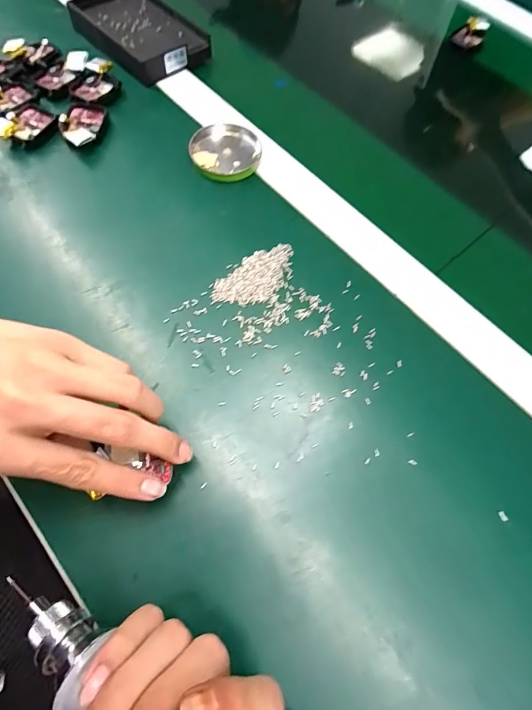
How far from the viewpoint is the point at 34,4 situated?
1.429 ft

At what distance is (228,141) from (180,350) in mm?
224

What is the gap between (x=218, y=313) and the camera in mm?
288

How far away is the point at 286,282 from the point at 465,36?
433mm

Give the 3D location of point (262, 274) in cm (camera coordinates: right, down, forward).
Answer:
(-0.3, -6.5, 30.2)

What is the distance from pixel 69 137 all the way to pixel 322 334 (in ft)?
0.928

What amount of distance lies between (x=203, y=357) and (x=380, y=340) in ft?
0.441

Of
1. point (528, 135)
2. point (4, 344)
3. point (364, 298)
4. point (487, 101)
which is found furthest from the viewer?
point (528, 135)

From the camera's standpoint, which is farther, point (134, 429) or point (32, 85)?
point (32, 85)

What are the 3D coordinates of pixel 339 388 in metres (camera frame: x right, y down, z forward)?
(0.053, 0.024, 0.270)

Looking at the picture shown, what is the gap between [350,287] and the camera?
0.304 meters

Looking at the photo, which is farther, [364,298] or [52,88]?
[52,88]

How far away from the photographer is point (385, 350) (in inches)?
11.14

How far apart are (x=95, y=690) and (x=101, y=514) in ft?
0.321

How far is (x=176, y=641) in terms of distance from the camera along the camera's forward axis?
163mm

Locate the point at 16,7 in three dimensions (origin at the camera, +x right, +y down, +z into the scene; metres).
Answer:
(-0.292, -0.407, 0.438)

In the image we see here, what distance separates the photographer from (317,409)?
26.4 centimetres

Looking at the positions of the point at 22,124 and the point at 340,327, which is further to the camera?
the point at 22,124

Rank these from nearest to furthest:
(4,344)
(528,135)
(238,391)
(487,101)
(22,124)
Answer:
(4,344) < (238,391) < (22,124) < (487,101) < (528,135)

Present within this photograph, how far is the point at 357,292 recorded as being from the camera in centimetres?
30.2

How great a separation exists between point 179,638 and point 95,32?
0.532 m

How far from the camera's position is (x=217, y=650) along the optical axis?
162mm

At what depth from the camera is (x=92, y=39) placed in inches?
15.59
